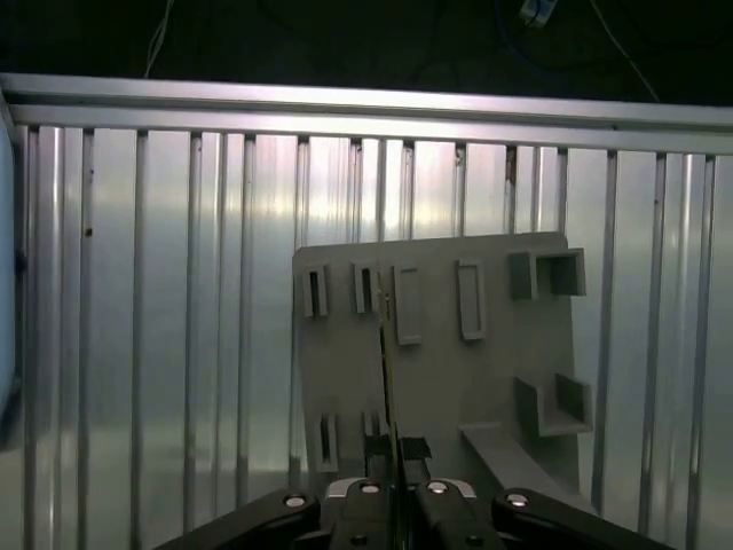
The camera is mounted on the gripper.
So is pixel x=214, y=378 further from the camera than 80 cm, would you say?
no
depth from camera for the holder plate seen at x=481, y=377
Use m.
approx. 0.340 m
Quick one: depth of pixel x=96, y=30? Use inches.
approx. 44.7 in
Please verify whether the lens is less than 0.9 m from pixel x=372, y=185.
yes
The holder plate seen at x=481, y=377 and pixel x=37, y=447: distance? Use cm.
approx. 33.7 cm
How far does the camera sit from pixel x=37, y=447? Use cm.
approx. 33.6 cm
